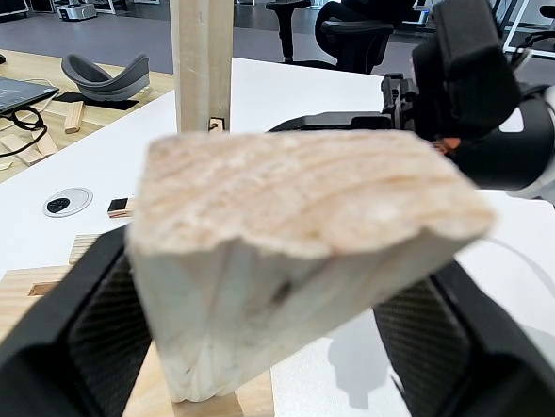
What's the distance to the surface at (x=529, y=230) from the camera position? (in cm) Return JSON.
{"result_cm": 34.6}
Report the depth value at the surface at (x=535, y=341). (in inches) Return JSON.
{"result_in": 9.8}
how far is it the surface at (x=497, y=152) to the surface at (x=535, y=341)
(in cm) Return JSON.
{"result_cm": 19.7}
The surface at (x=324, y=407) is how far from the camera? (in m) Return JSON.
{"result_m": 0.209}
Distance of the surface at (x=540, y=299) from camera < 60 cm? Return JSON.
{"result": true}
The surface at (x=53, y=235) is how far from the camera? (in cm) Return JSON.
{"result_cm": 32.4}
